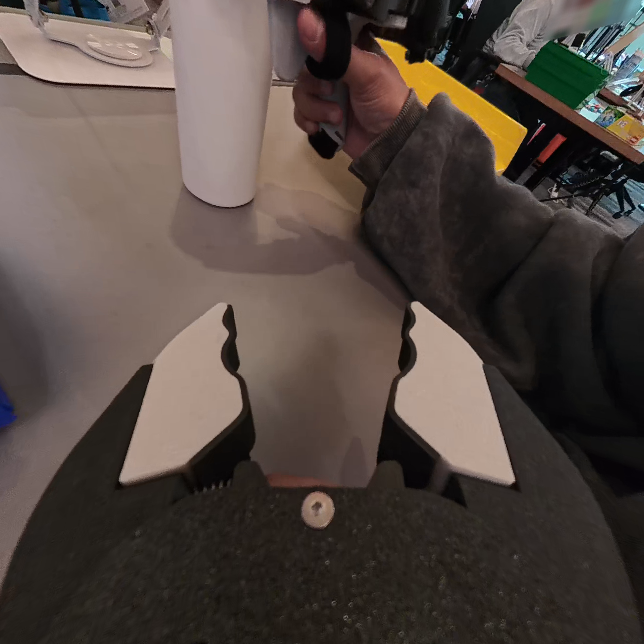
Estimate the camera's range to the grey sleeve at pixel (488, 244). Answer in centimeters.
From the lens, the grey sleeve at pixel (488, 244) is about 26.0 cm away.

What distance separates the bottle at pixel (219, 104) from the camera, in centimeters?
The distance from the camera to the bottle at pixel (219, 104) is 20.3 cm.

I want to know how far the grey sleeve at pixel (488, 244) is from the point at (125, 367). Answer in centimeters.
The distance separating the grey sleeve at pixel (488, 244) and the point at (125, 367) is roughly 31.7 cm.

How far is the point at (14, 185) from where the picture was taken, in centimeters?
The depth at the point at (14, 185) is 22.0 cm.

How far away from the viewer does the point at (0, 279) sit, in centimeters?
The point at (0, 279) is at a depth of 18.0 cm.

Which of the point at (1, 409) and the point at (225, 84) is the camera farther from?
Between the point at (1, 409) and the point at (225, 84), the one lying at greater depth is the point at (225, 84).

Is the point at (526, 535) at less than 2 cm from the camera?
No.

